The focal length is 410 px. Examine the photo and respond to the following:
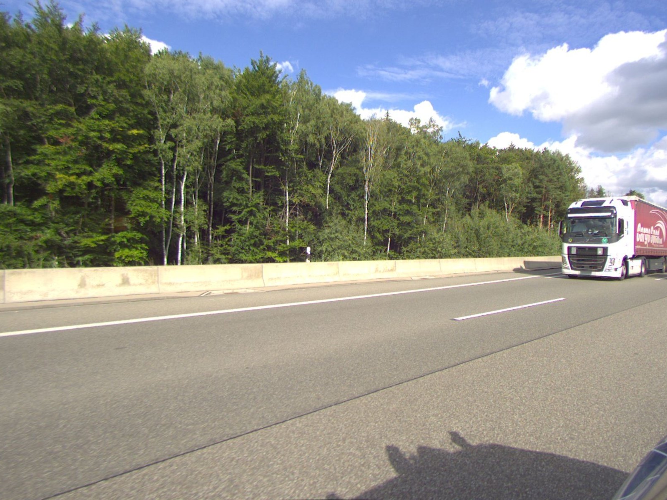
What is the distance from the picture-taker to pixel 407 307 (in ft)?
33.4

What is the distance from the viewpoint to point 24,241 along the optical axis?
2605cm

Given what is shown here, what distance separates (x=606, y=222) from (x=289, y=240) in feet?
87.3

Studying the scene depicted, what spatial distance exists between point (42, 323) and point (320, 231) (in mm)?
36905

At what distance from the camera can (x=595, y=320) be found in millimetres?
8477

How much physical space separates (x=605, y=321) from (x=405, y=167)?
42516mm

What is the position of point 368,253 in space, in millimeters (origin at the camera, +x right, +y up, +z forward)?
(3495, -302, 41754)

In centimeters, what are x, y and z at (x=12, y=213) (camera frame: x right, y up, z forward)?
(-2021, 224, 2596)

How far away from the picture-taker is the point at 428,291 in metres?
13.8

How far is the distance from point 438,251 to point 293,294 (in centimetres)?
3958

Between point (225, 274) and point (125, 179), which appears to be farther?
point (125, 179)

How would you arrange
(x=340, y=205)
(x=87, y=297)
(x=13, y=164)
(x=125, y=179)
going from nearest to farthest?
(x=87, y=297)
(x=13, y=164)
(x=125, y=179)
(x=340, y=205)

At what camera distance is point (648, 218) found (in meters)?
21.9

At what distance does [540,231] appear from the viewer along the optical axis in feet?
231

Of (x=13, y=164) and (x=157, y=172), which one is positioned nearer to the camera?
(x=13, y=164)

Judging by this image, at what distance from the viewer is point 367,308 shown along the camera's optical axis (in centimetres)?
982

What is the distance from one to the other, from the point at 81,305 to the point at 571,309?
1185 centimetres

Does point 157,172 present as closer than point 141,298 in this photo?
No

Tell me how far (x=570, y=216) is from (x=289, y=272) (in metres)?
14.7

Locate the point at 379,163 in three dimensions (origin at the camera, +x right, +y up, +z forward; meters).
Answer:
(5.69, 10.15, 50.63)

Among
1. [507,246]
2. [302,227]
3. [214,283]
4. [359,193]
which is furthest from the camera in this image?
[507,246]

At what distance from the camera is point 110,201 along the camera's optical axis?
105 ft

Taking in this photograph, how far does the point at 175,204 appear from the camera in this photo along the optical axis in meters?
37.1
